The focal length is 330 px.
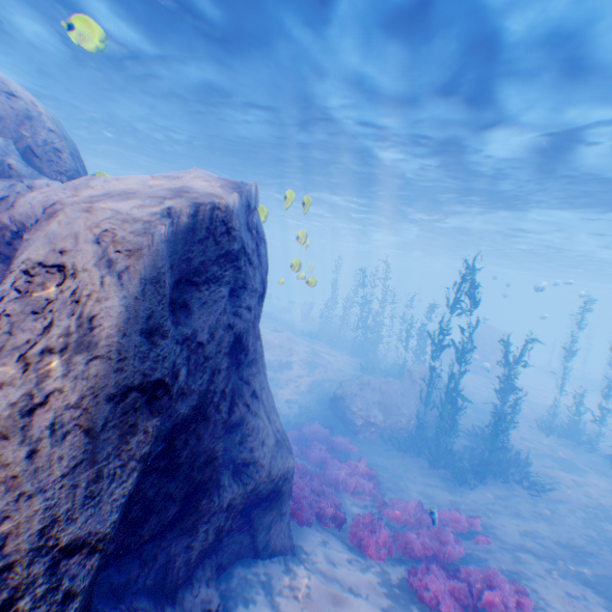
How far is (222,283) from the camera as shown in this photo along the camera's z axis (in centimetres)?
445

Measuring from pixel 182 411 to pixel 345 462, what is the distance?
36.0ft

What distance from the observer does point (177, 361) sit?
3443 mm

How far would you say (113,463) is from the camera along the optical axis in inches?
102

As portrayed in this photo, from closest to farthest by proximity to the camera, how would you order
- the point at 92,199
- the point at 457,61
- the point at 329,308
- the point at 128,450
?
the point at 128,450
the point at 92,199
the point at 457,61
the point at 329,308

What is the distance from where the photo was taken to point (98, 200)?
4.33 m

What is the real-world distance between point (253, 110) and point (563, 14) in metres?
11.9

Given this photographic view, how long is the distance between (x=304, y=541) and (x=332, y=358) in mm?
17299

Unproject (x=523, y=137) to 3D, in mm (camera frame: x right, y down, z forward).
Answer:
(8766, -6815, 13175)

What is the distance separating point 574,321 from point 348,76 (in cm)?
1694

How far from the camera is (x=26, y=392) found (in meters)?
2.32

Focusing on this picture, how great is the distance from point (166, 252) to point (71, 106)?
23.6 metres

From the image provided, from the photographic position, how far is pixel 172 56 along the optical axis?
1251cm

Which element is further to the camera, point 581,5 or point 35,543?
point 581,5

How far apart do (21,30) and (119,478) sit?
18.5 meters

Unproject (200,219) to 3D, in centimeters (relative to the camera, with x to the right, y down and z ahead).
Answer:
(-124, -103, 391)

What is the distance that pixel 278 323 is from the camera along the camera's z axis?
3080 cm

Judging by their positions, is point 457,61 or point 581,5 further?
point 457,61

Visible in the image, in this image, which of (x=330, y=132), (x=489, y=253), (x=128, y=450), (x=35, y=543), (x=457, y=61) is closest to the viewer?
(x=35, y=543)

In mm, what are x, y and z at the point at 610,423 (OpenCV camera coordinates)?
(19891, 7665, 21660)

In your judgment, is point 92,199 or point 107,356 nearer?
point 107,356

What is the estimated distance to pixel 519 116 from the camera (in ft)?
38.9

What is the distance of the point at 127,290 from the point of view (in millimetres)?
2791
